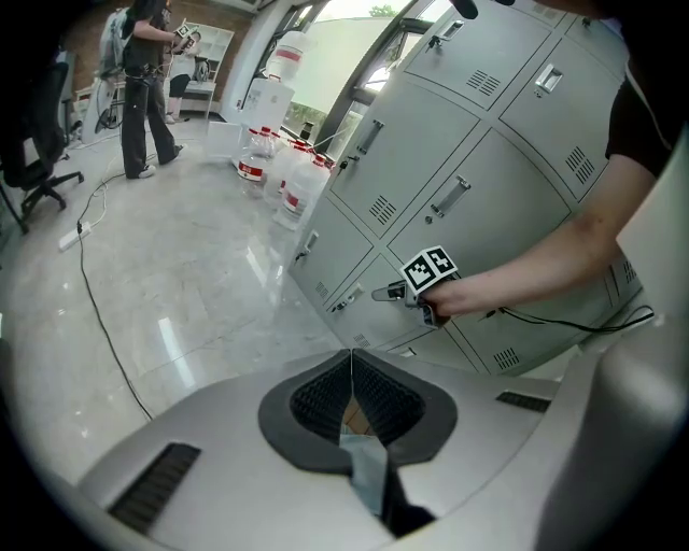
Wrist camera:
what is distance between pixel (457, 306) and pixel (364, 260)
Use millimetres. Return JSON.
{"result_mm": 327}
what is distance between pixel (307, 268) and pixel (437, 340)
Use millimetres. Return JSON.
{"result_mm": 603}
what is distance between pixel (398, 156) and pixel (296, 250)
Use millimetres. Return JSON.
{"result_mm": 574}
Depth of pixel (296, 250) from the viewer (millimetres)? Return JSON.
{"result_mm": 751}
